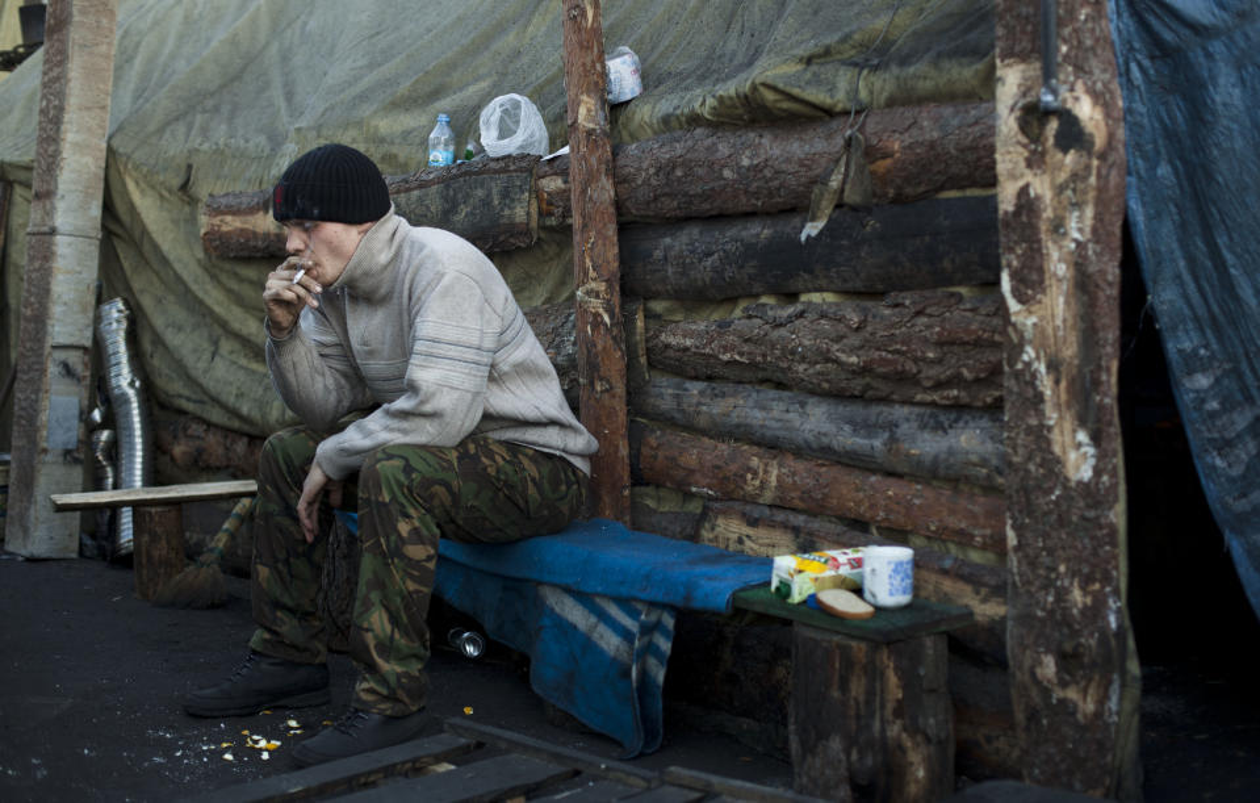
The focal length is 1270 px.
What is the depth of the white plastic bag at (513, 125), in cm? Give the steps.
Endpoints: (478, 128), (546, 128)
Actual span: about 25.4 cm
Span in the image = 546 - 478 = 68 px
Distance = focal length * actual span / span in the image = 1270 * 25.4 / 68 = 474.4 cm
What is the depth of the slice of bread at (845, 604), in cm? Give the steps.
Endpoints: (815, 596), (875, 611)
Actual span: about 13.8 cm
Span in the image = sqrt((875 - 815)^2 + (611 - 596)^2) = 62 px
Distance = focal length * actual span / span in the image = 1270 * 13.8 / 62 = 282.7 cm
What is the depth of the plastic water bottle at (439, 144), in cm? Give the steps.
Endpoints: (441, 113), (440, 167)
Actual span: about 21.8 cm
Span in the image = sqrt((441 - 440)^2 + (167 - 113)^2) = 54 px
Distance = focal length * actual span / span in the image = 1270 * 21.8 / 54 = 512.7 cm
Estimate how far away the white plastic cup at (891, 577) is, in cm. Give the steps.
Endpoints: (888, 545), (888, 609)
Actual span: about 14.5 cm
Span in the image = 609 - 545 = 64 px
Distance = focal length * actual span / span in the image = 1270 * 14.5 / 64 = 287.7 cm
